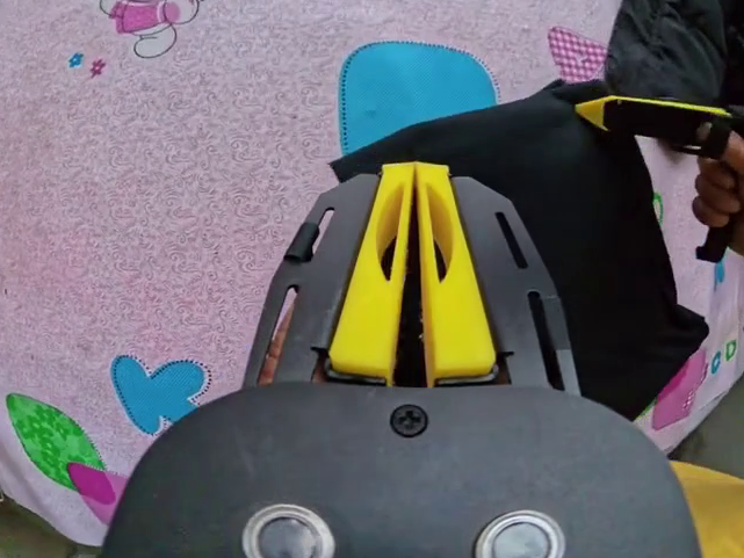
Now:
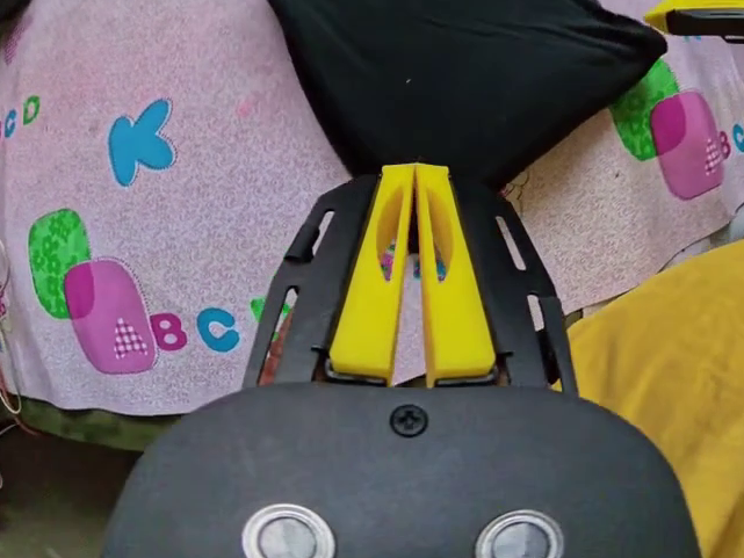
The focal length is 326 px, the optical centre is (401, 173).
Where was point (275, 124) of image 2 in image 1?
hidden
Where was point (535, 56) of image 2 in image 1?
[618, 380]
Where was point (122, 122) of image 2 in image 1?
[131, 362]
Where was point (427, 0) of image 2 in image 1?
hidden
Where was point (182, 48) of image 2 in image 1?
[220, 297]
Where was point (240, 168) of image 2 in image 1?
hidden
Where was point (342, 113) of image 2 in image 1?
hidden
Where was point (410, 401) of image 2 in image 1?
on the gripper
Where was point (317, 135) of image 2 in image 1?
hidden
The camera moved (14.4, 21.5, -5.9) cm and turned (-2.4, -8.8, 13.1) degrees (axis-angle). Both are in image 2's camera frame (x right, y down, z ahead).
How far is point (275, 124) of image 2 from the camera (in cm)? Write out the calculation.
In image 1: hidden, so can't triangulate
Depth ≈ 26.1 cm
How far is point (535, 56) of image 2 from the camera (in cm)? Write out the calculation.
In image 1: (618, 380)
Lens distortion: too large to triangulate
Depth ≈ 24.1 cm
